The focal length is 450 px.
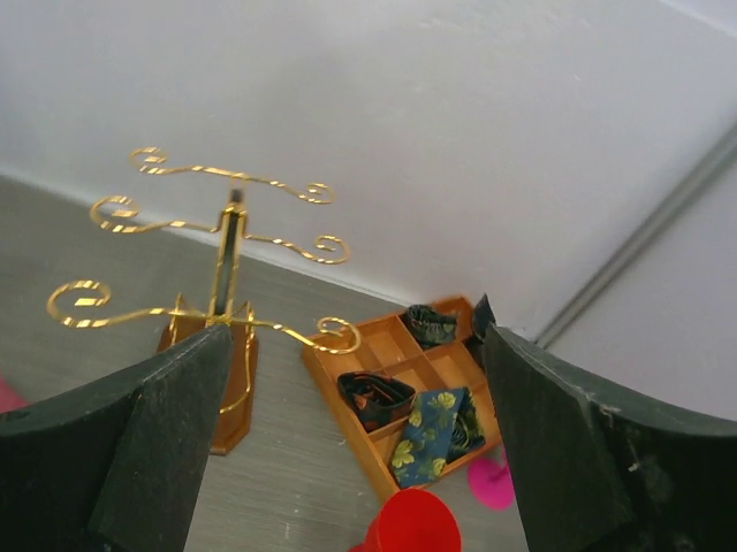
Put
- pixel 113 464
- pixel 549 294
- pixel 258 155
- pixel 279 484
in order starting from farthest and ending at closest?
pixel 549 294
pixel 258 155
pixel 279 484
pixel 113 464

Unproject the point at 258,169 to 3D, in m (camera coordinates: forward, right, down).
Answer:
(0.746, -0.171, -0.184)

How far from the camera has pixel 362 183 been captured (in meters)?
0.743

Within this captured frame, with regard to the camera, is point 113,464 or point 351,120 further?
point 351,120

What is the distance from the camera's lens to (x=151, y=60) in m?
0.645

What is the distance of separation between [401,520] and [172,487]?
424 millimetres

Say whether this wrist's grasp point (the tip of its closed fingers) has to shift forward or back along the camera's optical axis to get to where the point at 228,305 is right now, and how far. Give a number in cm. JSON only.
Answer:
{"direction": "forward", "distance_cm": 25.3}

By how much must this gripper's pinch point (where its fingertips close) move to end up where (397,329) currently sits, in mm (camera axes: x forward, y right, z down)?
(625, 63, 65)

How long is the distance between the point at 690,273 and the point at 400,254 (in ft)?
1.454

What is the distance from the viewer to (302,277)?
838 millimetres

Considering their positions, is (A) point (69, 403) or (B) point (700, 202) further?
(B) point (700, 202)

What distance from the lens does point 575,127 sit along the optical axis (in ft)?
2.119

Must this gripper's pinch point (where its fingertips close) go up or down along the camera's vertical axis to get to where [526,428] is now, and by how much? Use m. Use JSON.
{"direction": "down", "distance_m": 0.019}

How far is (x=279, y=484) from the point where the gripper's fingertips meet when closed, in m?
0.490

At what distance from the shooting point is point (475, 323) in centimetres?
78.8

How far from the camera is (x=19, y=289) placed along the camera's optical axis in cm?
63.9

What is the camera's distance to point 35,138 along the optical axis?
74.7 cm

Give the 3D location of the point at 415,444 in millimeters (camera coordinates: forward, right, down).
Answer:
(614, 72, 222)

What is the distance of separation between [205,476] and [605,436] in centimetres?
56.3

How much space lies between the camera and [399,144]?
0.692m

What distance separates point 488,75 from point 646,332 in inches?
17.57

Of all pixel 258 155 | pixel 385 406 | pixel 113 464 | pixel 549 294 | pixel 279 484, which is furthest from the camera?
pixel 549 294

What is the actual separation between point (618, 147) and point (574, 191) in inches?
3.42

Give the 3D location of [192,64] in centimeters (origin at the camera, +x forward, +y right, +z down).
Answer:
(64.4, -24.4, -31.1)

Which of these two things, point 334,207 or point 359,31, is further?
point 334,207

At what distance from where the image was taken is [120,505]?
8.3cm

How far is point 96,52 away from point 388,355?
63.7 centimetres
